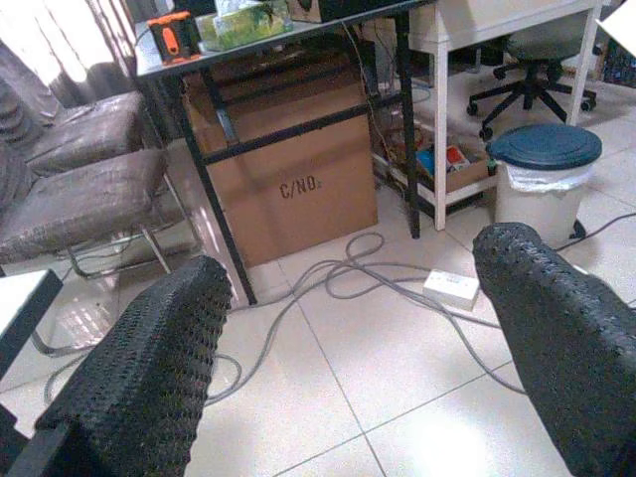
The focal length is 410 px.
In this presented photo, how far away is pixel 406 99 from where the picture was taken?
1068mm

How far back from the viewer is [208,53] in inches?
33.36

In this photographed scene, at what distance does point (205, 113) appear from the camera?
1.041m

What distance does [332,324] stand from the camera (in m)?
1.097

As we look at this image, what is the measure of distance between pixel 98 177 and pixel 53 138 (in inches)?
24.30

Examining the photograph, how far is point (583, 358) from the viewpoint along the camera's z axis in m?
0.063

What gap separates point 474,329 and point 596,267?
403 millimetres

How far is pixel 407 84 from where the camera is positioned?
105.0cm

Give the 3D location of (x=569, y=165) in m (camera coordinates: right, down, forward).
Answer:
(0.605, -0.176, 0.988)

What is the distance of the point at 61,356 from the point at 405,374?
97.3cm

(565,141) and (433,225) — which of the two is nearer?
(565,141)

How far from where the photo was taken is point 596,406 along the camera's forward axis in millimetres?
61

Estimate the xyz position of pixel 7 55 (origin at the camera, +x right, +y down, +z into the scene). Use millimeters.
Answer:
(-1339, -772, 1710)

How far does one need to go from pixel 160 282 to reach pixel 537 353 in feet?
0.252

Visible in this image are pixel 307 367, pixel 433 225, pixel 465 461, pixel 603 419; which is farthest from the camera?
pixel 433 225

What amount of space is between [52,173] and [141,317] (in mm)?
1646

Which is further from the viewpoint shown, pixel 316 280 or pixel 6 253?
pixel 316 280

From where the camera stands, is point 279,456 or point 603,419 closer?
point 603,419

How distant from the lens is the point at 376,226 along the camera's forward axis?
4.591 ft

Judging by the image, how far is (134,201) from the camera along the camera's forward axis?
1006 millimetres

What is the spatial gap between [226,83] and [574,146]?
2.984 ft

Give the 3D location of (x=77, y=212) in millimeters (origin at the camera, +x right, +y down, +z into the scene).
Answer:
(-610, -62, 996)

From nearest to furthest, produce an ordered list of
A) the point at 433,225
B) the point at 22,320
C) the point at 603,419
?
the point at 603,419, the point at 22,320, the point at 433,225
